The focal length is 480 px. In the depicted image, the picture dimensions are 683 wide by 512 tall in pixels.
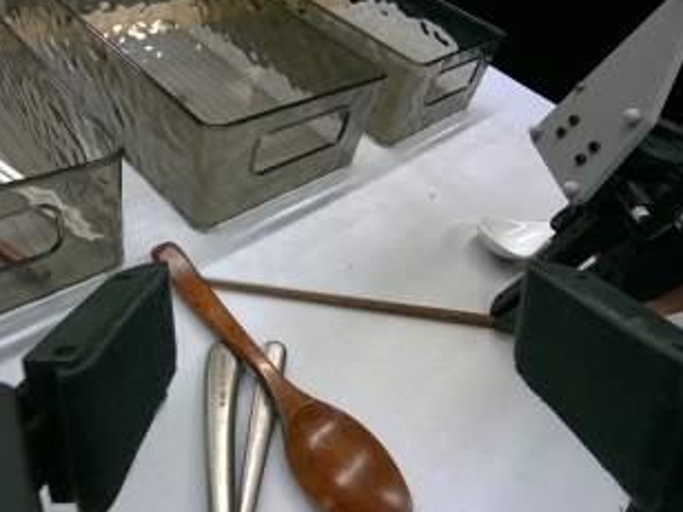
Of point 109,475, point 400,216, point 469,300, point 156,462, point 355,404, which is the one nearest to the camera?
point 109,475

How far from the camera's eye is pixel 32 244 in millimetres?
248

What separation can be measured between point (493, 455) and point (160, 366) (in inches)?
8.21

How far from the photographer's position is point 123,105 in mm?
286

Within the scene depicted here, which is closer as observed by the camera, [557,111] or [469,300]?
[557,111]

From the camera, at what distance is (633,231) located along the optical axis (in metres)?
0.230

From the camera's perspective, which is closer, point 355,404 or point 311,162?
point 355,404

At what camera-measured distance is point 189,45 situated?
1.445ft

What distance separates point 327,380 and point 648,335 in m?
0.192

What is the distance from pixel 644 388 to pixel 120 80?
0.968ft

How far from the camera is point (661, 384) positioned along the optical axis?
6.8 cm

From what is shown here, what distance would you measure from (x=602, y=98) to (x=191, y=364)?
0.218 metres

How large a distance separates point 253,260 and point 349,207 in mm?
90

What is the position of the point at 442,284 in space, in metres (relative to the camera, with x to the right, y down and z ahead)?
(0.065, 0.019, 0.320)

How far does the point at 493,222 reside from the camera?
1.203 ft

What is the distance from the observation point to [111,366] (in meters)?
0.069

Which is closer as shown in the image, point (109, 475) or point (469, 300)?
point (109, 475)

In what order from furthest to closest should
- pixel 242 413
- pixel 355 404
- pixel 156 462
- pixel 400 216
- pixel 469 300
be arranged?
1. pixel 400 216
2. pixel 469 300
3. pixel 355 404
4. pixel 242 413
5. pixel 156 462

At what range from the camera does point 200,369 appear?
0.232 m

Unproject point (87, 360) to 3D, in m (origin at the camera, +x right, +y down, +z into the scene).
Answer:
(-0.035, 0.014, 0.063)

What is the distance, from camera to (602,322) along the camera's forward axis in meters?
0.079

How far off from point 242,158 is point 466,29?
1.042 feet

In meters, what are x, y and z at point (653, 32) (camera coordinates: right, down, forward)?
(0.120, -0.087, 0.194)
